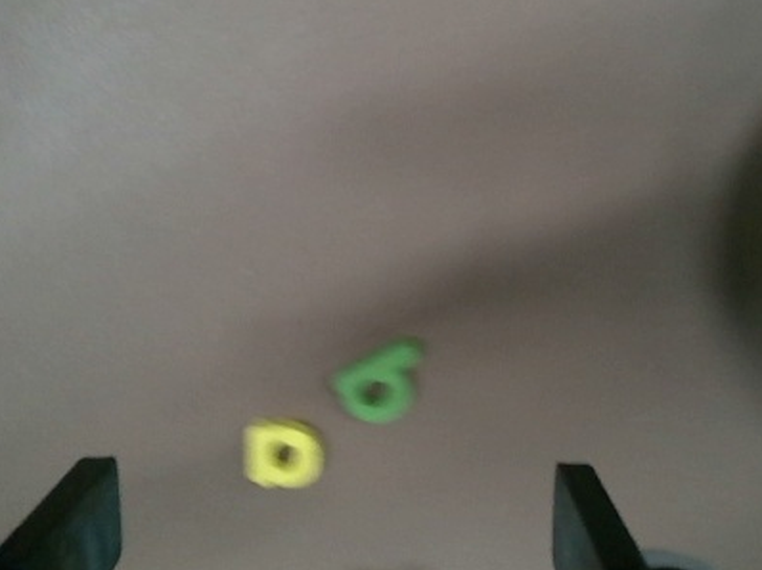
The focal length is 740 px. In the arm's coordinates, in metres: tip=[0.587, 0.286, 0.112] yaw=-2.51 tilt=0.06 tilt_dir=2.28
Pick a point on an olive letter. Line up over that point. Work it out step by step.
Olive letter: pixel (381, 381)
Spot straight below the gripper: (358, 316)
Error right in the image ≈ 0.009 m
Error up in the image ≈ -0.025 m
Image right, in the arm's axes = (cos(yaw), sin(yaw)) = (cos(-2.51), sin(-2.51)) = (-0.807, -0.590)
Image up, in the arm's axes = (-sin(yaw), cos(yaw)) = (0.590, -0.807)
Move = error right * image right + error up * image up = 0.009 * (-0.807, -0.590) + (-0.025) * (0.590, -0.807) = (-0.022, 0.015) m
Target = tip + move = (0.587, 0.286) + (-0.022, 0.015) = (0.565, 0.301) m
Length of the move = sqrt((-0.022)^2 + 0.015^2) = 0.027 m
Lined up before the move (within 0.02 m)? 0.027 >= 0.02, so no
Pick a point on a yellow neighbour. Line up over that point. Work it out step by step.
Yellow neighbour: pixel (282, 454)
Spot straight below the gripper: (358, 316)
Error right in the image ≈ -0.030 m
Error up in the image ≈ -0.056 m
Image right, in the arm's axes = (cos(yaw), sin(yaw)) = (cos(-2.51), sin(-2.51)) = (-0.807, -0.590)
Image up, in the arm's axes = (-sin(yaw), cos(yaw)) = (0.590, -0.807)
Move = error right * image right + error up * image up = -0.030 * (-0.807, -0.590) + (-0.056) * (0.590, -0.807) = (-0.009, 0.063) m
Target = tip + move = (0.587, 0.286) + (-0.009, 0.063) = (0.578, 0.349) m
Length of the move = sqrt((-0.009)^2 + 0.063^2) = 0.064 m
Lined up before the move (within 0.02 m)? 0.064 >= 0.02, so no
